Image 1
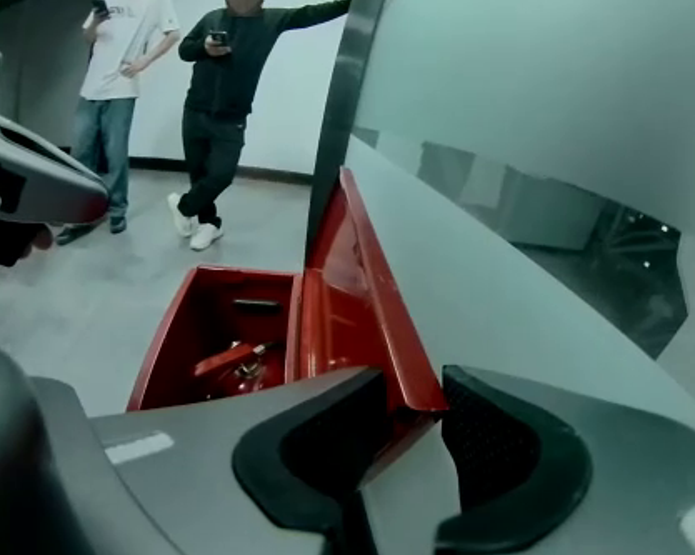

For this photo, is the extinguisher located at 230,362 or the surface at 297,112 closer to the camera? Closer: the extinguisher located at 230,362
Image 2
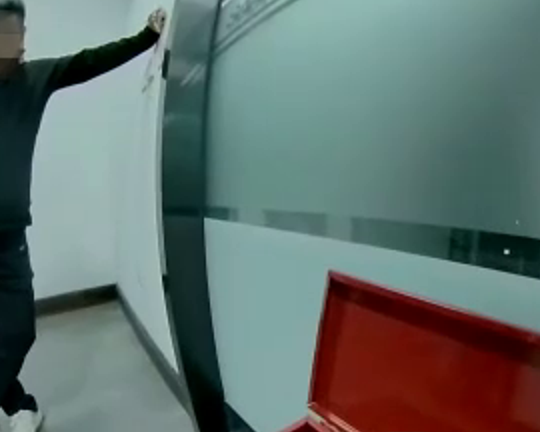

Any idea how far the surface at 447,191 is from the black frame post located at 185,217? Best guess: 740mm.
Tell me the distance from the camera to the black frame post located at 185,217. Its depth is about 904mm.
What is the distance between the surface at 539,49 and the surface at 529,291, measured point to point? Approximately 256mm.
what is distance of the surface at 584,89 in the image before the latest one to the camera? It's about 62mm away.
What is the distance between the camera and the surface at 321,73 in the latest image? The camera is 493mm from the surface at 321,73 in the latest image.
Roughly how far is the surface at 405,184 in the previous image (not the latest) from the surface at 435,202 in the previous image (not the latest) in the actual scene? The distance is about 87mm.
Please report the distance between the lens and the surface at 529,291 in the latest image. Its depth is about 213mm.
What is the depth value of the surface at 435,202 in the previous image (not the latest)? It's about 204mm away.
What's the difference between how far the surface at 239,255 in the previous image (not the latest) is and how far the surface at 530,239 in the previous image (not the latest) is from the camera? Depth difference is 1432mm.
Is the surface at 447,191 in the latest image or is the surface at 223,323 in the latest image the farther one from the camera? The surface at 223,323 in the latest image, by depth.
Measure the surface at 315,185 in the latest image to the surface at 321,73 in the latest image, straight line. Looks like 184mm.
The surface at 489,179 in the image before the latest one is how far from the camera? 135mm or so.
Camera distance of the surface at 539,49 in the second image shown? Depth: 215mm.
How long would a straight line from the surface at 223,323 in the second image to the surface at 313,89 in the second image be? 651mm
